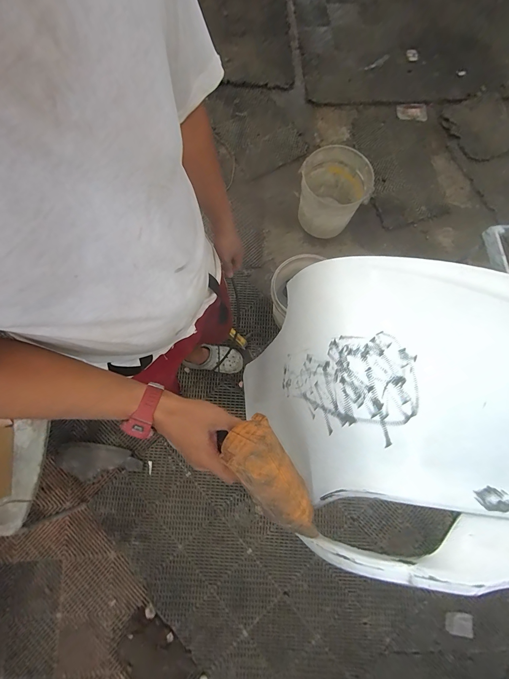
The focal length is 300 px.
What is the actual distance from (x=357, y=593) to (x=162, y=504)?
2.883 feet

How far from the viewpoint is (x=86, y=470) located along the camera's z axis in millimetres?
1321

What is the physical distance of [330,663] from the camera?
117.0cm

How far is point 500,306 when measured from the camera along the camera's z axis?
412 mm

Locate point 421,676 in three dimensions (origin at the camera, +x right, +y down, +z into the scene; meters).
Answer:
(0.643, 1.301, 1.151)

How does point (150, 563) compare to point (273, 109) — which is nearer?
point (150, 563)

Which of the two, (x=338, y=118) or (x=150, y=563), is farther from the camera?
(x=338, y=118)

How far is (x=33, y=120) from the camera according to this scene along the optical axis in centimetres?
17.6

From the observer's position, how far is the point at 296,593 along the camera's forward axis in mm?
1217

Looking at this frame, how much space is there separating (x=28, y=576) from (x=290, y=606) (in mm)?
1099

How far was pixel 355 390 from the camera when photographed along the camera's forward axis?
1.497 feet

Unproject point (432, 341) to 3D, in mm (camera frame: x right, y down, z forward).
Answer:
(280, 3, 468)

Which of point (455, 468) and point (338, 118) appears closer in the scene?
point (455, 468)

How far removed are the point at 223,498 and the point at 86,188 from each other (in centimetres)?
135.3

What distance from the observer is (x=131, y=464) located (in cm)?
131.8

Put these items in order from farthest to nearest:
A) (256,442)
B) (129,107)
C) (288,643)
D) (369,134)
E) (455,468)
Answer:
(369,134) → (288,643) → (455,468) → (256,442) → (129,107)

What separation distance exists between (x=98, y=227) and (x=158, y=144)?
86 mm

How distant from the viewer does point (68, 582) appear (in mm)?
1253

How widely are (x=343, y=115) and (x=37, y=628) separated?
2848 millimetres

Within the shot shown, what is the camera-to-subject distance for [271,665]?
1154 millimetres

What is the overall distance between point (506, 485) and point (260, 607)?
125.5cm

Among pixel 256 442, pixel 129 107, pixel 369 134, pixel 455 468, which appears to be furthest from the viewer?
pixel 369 134

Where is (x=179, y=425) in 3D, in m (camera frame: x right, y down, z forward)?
(-0.101, 0.116, 0.402)
